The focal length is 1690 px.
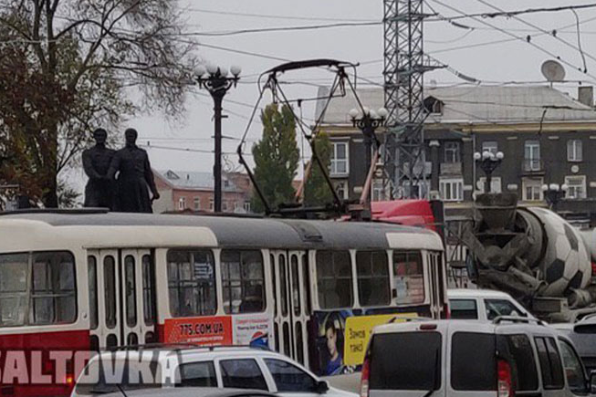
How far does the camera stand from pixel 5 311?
20.4 meters

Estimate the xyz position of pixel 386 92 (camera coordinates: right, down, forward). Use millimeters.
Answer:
(2681, -3205, 51327)

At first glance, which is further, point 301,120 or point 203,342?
point 301,120

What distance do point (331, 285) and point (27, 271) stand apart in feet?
19.4

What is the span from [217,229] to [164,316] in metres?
1.91

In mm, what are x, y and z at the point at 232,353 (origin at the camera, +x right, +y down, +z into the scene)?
(-649, 1533, 16740)

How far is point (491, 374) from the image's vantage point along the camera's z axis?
15.4 metres

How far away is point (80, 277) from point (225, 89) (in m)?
11.8

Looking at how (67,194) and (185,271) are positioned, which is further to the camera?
(67,194)

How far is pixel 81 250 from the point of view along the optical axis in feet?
67.2

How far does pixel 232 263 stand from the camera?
74.9 ft

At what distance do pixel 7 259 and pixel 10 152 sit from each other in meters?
24.7

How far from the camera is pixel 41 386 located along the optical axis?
19.9 meters

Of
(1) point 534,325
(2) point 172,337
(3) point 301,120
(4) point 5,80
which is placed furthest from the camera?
(4) point 5,80

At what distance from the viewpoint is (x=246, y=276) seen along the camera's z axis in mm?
23108

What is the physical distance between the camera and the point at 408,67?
48.5m

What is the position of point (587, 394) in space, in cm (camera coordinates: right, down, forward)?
(296, 201, 1721)

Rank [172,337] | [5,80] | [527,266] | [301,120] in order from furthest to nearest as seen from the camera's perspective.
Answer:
[5,80], [527,266], [301,120], [172,337]

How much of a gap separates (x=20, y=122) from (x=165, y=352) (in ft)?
96.6

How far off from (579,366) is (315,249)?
7.98m

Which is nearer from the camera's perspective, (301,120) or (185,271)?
(185,271)

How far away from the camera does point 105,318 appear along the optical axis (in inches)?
809

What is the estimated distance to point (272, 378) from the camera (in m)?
17.1
